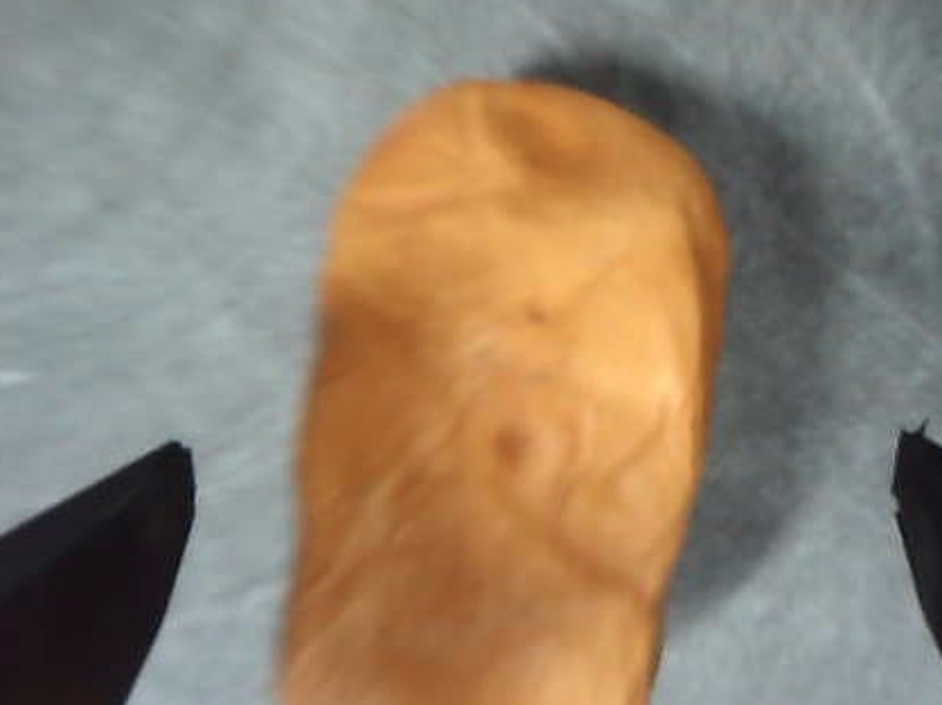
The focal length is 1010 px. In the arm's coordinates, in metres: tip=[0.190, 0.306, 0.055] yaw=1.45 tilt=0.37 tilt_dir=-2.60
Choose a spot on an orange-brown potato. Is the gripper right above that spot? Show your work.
Orange-brown potato: at (508, 415)
Going straight down, the gripper lands at: (551, 472)
Error right in the image ≈ -0.006 m
Error up in the image ≈ 0.007 m
Image right, in the arm's axes = (cos(yaw), sin(yaw)) = (cos(1.45), sin(1.45)) = (0.121, 0.993)
Image up, in the arm's axes = (-sin(yaw), cos(yaw)) = (-0.993, 0.121)
Move = error right × image right + error up × image up = -0.006 × (0.121, 0.993) + 0.007 × (-0.993, 0.121) = (-0.008, -0.005) m
Goal = tip + move = (0.190, 0.306) + (-0.008, -0.005) = (0.182, 0.301) m
Length of the move = √((-0.008)² + (-0.005)²) = 0.009 m
Lined up (within 0.02 m)? 0.009 < 0.02, so yes
